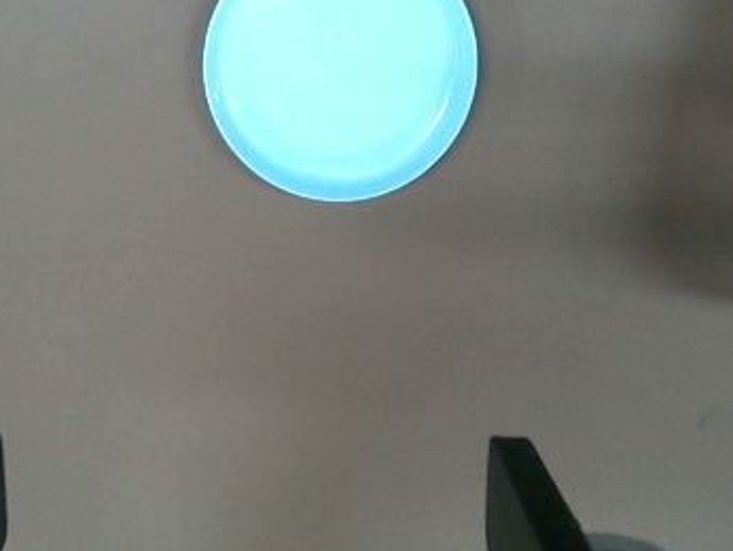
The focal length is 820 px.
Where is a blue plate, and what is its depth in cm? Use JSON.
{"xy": [340, 41], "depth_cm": 56.3}
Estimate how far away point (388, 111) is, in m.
0.574
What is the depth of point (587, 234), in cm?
59.7
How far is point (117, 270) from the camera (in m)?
0.611
